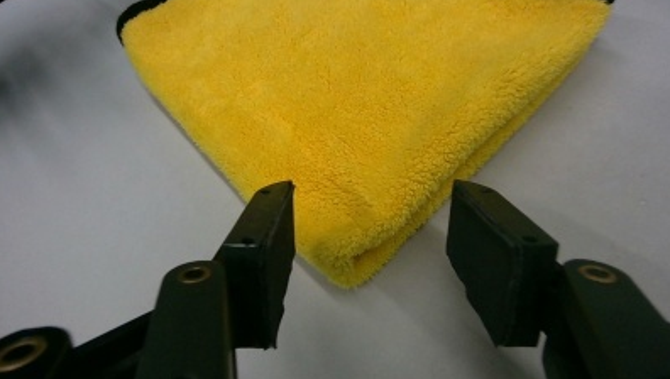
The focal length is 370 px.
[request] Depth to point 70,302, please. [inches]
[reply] That's 6.1 inches.
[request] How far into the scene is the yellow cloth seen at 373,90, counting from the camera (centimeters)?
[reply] Roughly 14.4 centimeters.
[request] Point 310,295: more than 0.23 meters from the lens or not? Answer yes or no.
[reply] no
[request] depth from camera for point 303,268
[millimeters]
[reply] Looks like 134 millimeters.
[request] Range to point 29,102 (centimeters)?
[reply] About 24.3 centimeters from the camera.
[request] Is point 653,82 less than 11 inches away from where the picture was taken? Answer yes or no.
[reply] yes
